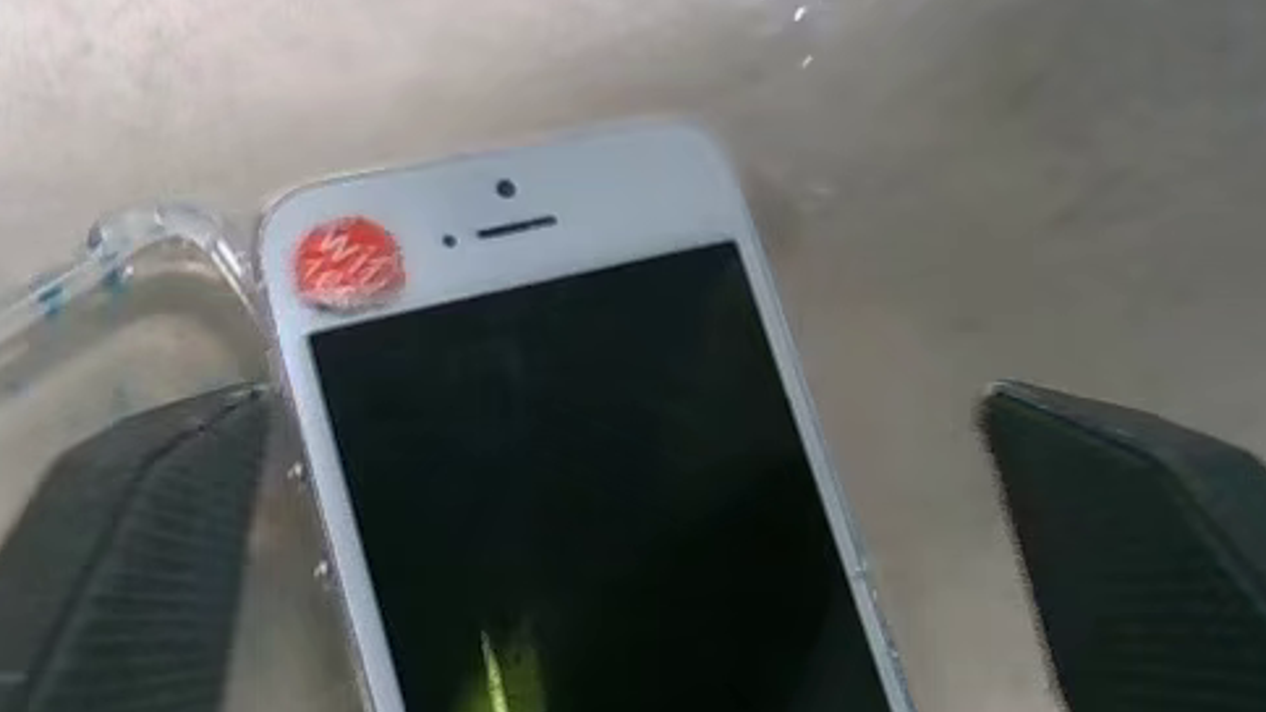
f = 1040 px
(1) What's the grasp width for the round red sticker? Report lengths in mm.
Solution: 11 millimetres
